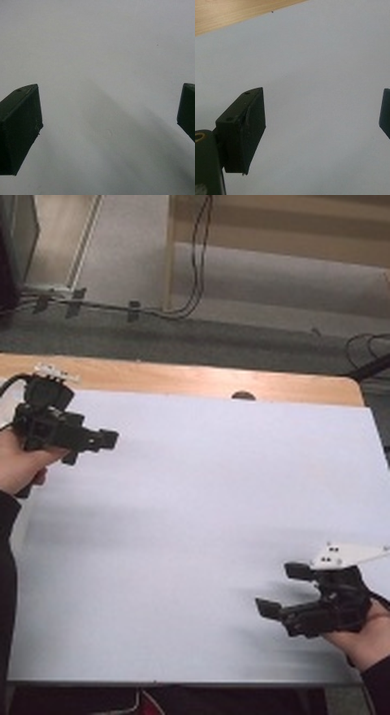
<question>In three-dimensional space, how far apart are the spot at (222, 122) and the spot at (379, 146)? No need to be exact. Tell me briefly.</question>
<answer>The Euclidean distance from the spot at (222, 122) to the spot at (379, 146) measures 22 centimeters.</answer>
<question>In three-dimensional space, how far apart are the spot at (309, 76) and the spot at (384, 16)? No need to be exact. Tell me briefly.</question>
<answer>The Euclidean distance from the spot at (309, 76) to the spot at (384, 16) measures 22 centimeters.</answer>
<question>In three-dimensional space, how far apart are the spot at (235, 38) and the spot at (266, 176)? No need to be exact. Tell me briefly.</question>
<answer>The Euclidean distance from the spot at (235, 38) to the spot at (266, 176) measures 19 centimeters.</answer>
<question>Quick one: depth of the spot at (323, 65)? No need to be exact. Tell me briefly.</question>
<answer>The distance between the lens and the spot at (323, 65) is 27 centimeters.</answer>
